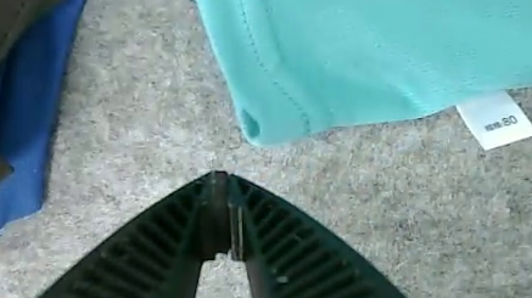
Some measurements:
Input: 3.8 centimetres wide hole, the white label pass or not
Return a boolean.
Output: true
